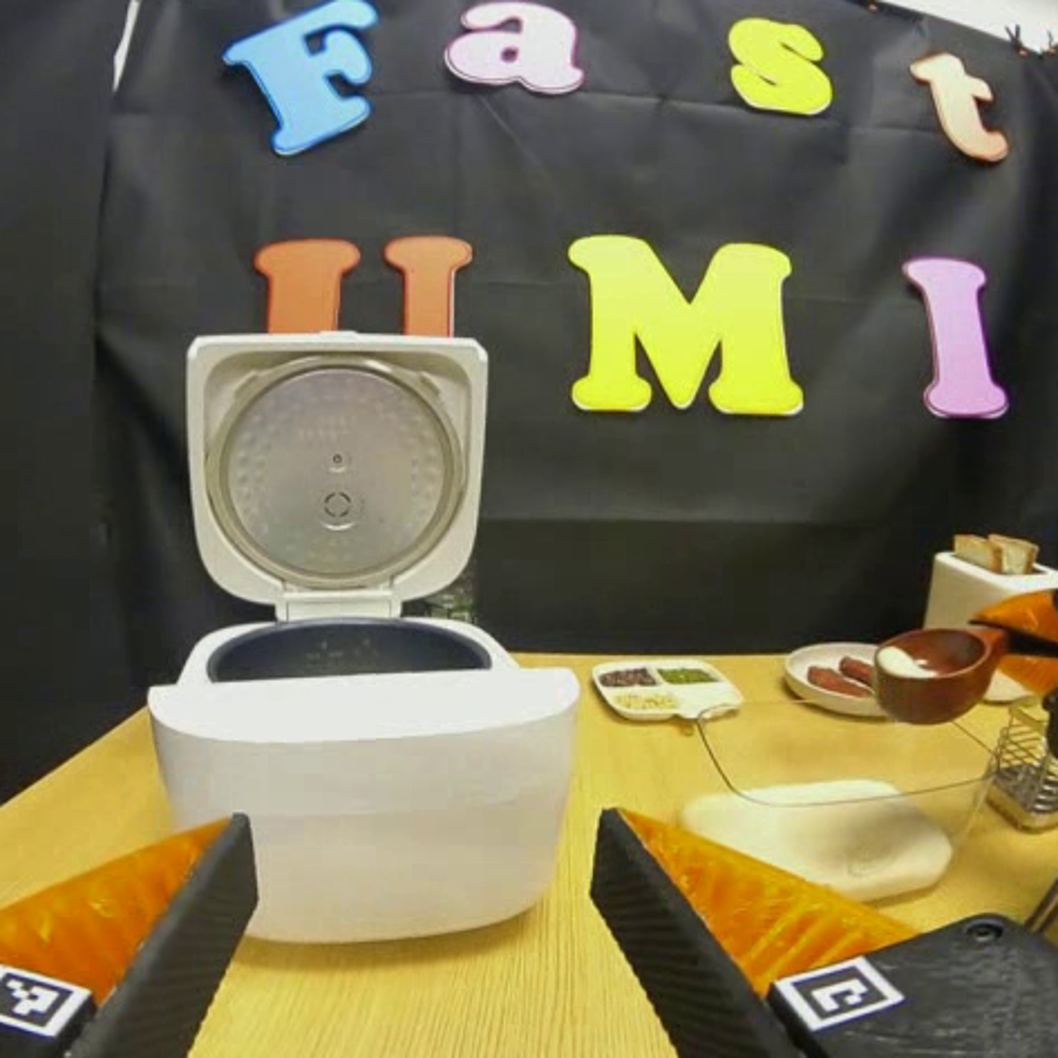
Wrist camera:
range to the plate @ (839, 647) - 0.79 m
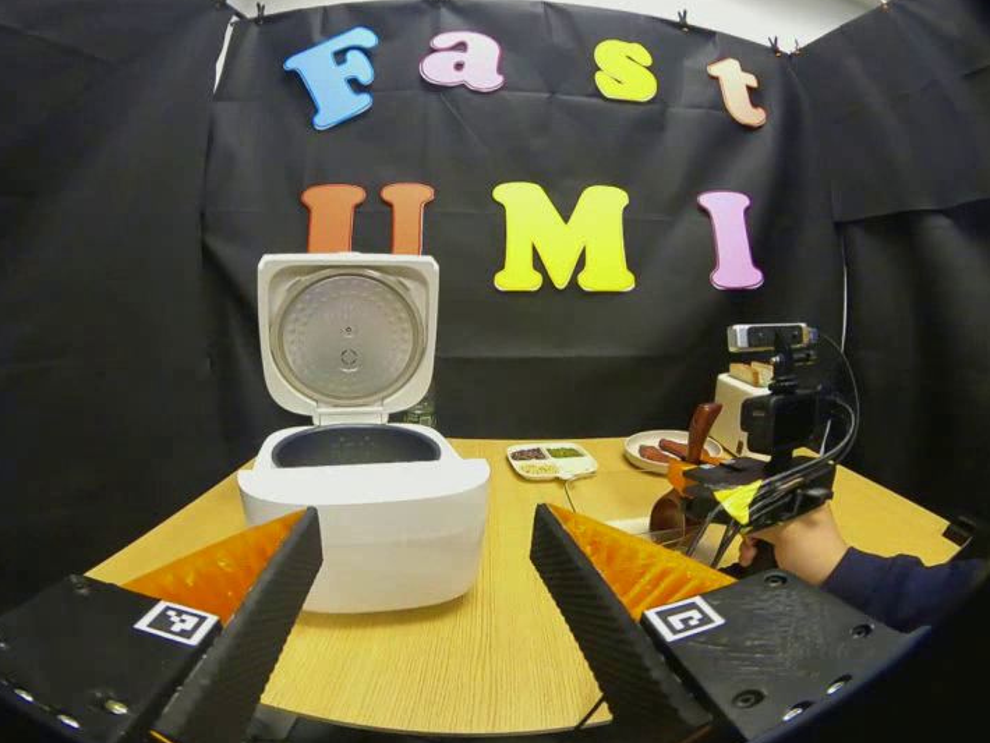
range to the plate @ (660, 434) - 0.80 m
